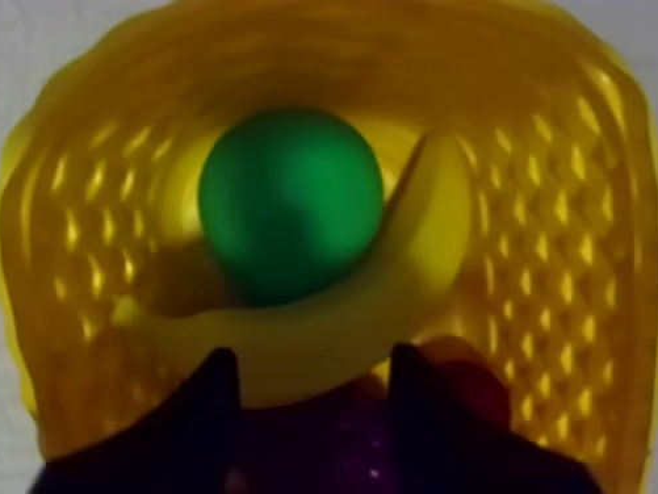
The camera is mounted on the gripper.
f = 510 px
camera-to-point (x=283, y=54) distance: 14.1cm
distance from camera to point (x=565, y=25): 12.1cm
point (x=283, y=54)–point (x=499, y=188) distance: 11.0cm
